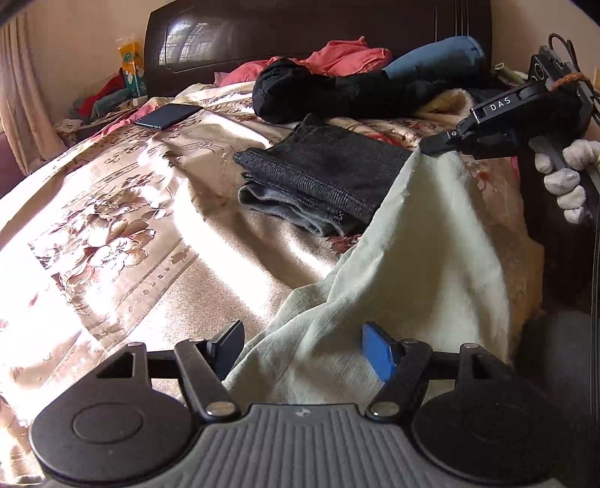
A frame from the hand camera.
How far does the camera sit from the satin floral bedspread at column 112, row 233 in inches?
=> ~10.9 inches.
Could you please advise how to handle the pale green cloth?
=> Grip an edge gently and avoid snagging it.
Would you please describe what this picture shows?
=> A gripper is holding up a pale green cloth over a bed with a shiny floral cover, with folded dark clothes and other garments lying nearby.
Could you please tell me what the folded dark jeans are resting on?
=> On the bed.
Report the point-to-point distance between the satin floral bedspread at column 112, row 233 and the yellow packet at column 131, row 64. I need it in inches.
=> ~63.0 inches.
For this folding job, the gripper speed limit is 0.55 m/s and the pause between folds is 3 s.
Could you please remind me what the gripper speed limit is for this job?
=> The gripper speed limit is 0.55 m/s.
